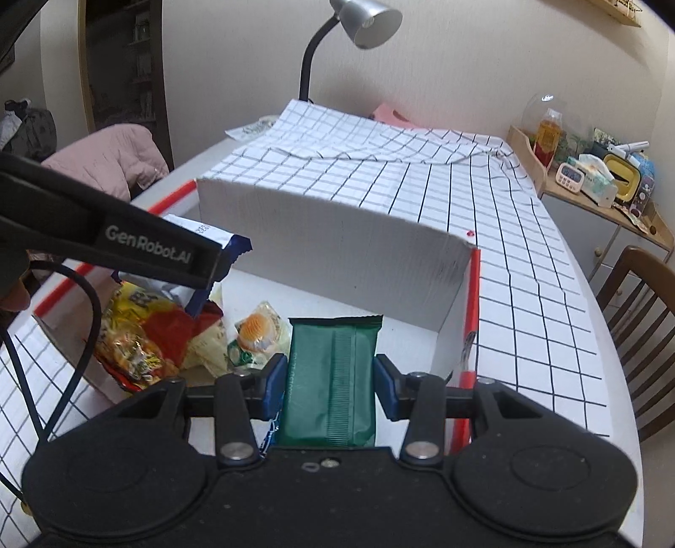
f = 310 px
**Question:** From the camera's point of view, which is nearer: the silver desk lamp at (362, 21) or the dark green snack bar at (331, 379)? Tell me briefly.
**Answer:** The dark green snack bar, I think.

**Question:** Quick one: depth of the spot at pixel (180, 357)? Round it. Tell me briefly.
**Answer:** The camera is 8 inches from the spot at pixel (180, 357).

**Question:** Quick one: depth of the spot at pixel (478, 139)? Round it. Tell me briefly.
**Answer:** 27 inches.

**Question:** Which lies at the greater depth: the spot at pixel (151, 301) or the spot at pixel (251, 145)? Tell me briefly.
**Answer:** I think the spot at pixel (251, 145).

**Question:** Give me the direct distance from the spot at pixel (398, 238) to the silver desk lamp at (362, 21). Round it. Tell me briefly.
**Answer:** I get 22 inches.

**Question:** If I'm looking through this camera, how far away is the spot at pixel (122, 282)? Round it. Tell me briefly.
**Answer:** I'd say 8 inches.

